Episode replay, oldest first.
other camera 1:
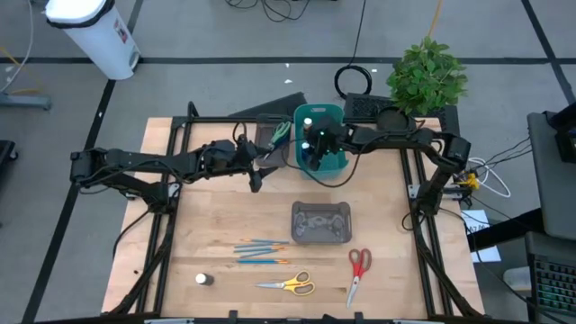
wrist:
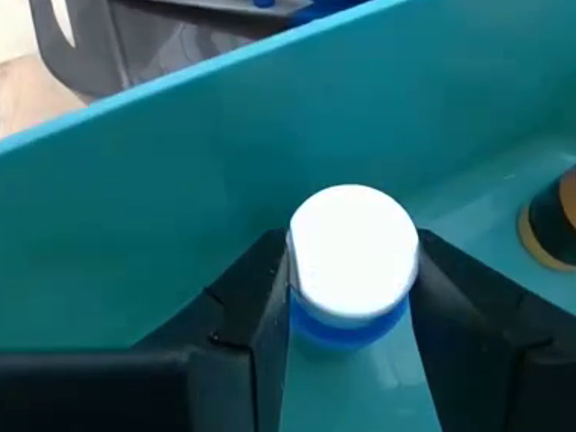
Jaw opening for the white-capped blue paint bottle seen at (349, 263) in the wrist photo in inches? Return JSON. {"result_in": 0.9}
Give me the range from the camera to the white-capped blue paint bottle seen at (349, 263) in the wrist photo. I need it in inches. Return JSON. {"result_in": 3.5}
